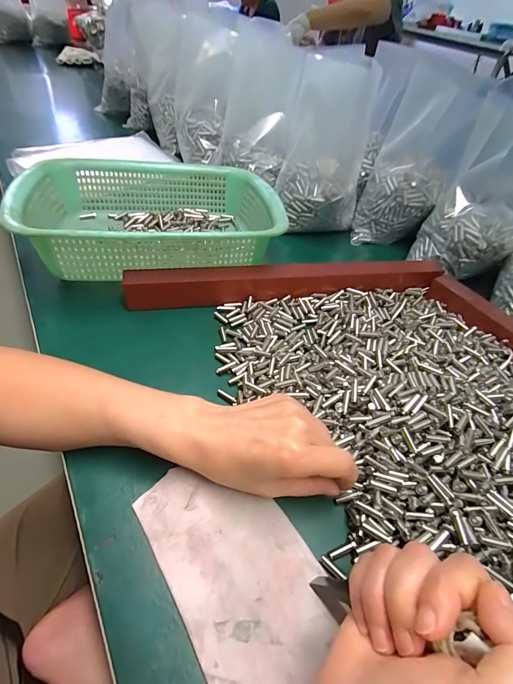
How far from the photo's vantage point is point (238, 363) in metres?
0.334

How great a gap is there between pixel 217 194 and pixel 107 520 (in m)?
0.456

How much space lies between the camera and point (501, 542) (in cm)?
21.9

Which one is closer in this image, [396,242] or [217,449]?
[217,449]

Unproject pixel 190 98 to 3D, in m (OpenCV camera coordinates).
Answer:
(-0.119, -0.439, 0.598)

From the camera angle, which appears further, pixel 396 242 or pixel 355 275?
pixel 396 242

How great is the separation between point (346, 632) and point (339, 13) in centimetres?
150.6

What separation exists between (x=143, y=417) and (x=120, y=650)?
129 mm

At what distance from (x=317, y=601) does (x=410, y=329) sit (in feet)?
0.918

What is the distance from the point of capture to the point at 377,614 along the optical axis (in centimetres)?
16.0

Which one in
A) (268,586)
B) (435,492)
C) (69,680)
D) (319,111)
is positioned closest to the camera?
(268,586)

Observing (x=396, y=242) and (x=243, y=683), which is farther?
(x=396, y=242)

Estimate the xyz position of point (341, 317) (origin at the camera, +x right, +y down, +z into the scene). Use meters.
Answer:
(0.097, -0.028, 0.381)

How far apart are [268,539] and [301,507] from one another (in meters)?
0.063

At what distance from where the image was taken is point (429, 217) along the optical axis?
477 mm

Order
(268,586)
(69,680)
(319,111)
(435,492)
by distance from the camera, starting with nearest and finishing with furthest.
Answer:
(268,586) < (435,492) < (69,680) < (319,111)

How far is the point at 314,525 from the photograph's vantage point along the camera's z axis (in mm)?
278

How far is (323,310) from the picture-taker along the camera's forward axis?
396 mm

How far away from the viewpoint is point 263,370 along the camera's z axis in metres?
0.321

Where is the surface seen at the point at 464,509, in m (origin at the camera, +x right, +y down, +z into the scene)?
(0.149, 0.121, 0.238)

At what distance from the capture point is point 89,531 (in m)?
0.225

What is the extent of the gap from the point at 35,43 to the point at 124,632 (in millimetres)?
1742

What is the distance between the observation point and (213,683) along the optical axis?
0.181 metres
